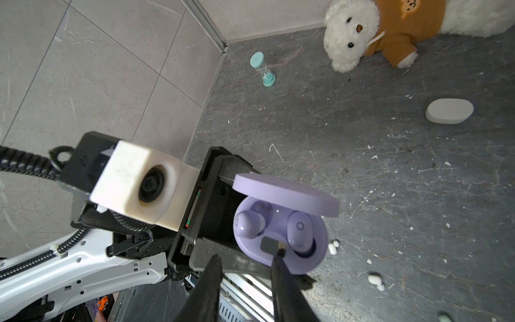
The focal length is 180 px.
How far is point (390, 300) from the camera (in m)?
0.330
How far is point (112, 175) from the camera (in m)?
0.084
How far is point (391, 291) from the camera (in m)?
0.332
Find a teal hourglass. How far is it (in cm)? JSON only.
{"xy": [263, 70], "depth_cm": 55.6}
